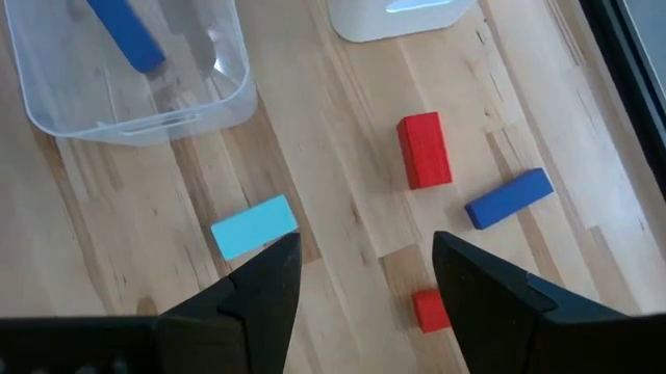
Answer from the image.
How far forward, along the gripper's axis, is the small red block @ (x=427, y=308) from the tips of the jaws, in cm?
13.2 centimetres in the pointing direction.

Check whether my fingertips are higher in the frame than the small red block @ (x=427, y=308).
Yes.

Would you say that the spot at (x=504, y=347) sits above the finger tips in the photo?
No.

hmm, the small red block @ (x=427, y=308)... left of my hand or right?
Right, I think.

